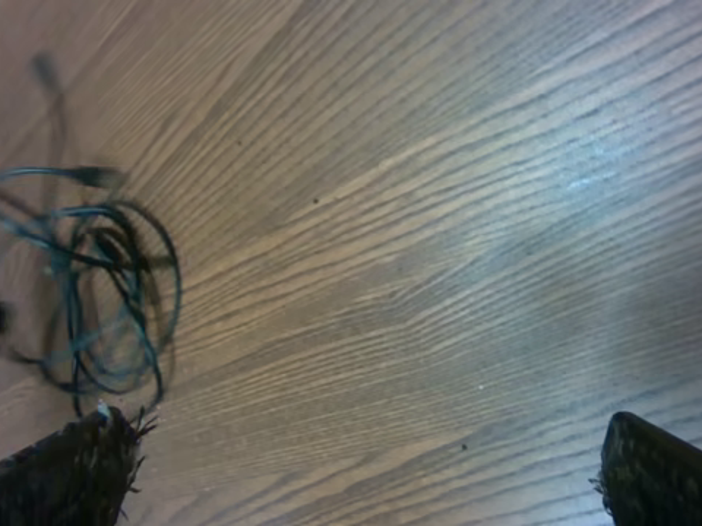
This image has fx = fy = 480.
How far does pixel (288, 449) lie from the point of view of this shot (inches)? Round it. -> 14 in
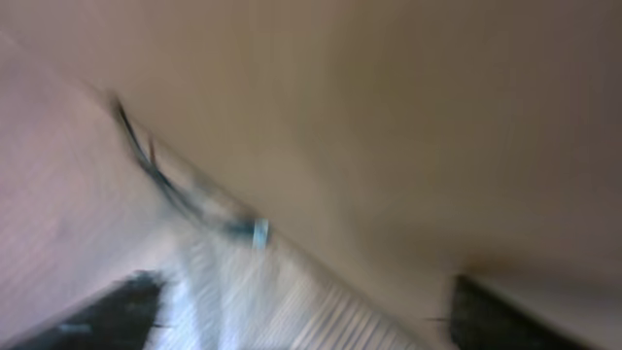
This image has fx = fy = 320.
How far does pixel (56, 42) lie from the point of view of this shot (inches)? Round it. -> 12 in
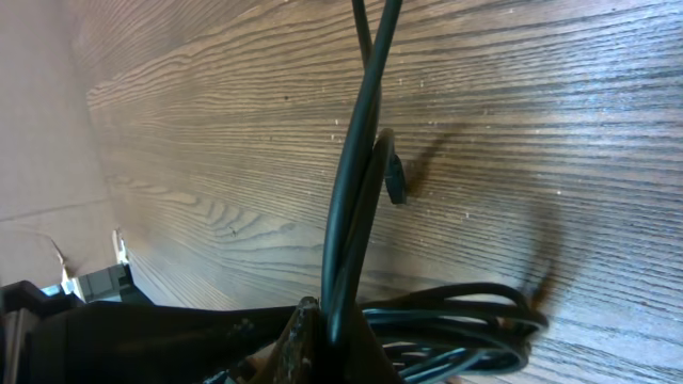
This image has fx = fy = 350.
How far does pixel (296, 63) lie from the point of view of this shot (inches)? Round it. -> 9 in
